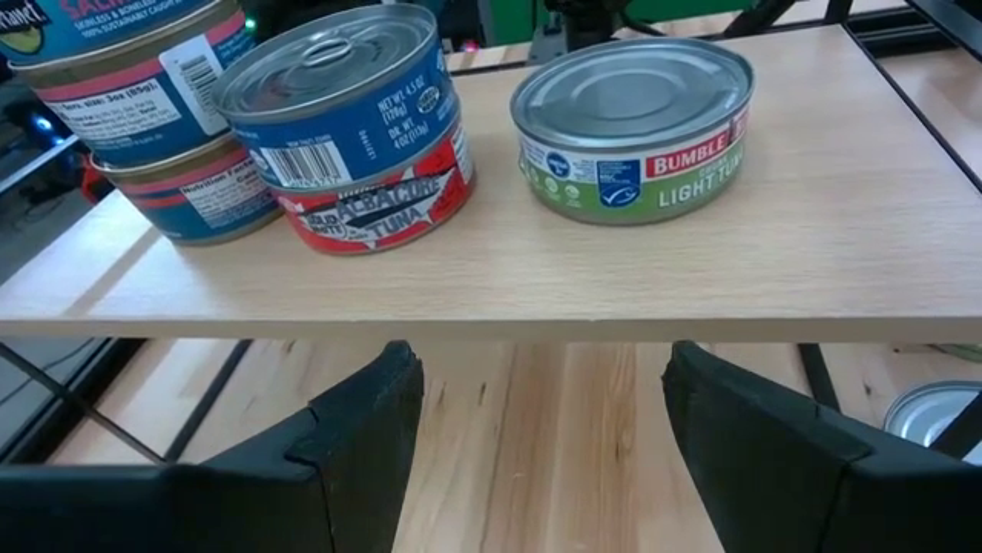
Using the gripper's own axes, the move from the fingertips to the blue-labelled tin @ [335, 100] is sixty millimetres left, fifty-five millimetres up and sixty-five millimetres forward.
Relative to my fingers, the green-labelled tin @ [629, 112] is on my right.
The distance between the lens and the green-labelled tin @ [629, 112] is one hundred sixty-seven millimetres.
